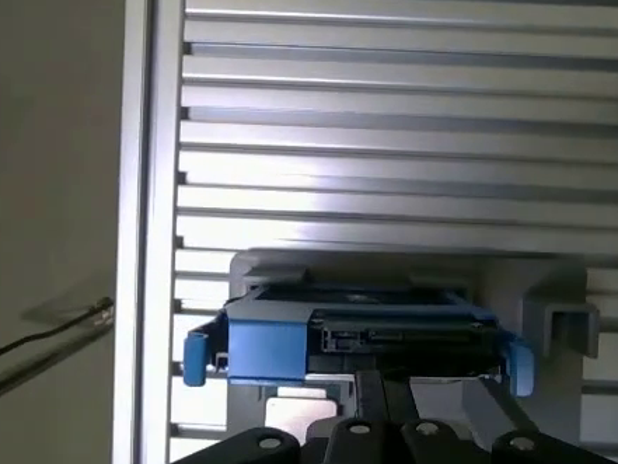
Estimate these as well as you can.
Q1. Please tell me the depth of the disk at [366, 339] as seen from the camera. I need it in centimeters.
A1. The depth is 18.9 centimeters.

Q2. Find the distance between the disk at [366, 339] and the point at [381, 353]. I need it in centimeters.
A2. That's roughly 0.7 centimeters.

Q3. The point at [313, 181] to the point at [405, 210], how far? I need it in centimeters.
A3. Roughly 6.0 centimeters in a straight line.

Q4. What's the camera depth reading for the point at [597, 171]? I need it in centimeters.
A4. Close to 33.2 centimeters.

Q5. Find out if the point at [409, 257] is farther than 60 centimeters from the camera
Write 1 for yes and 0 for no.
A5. 0

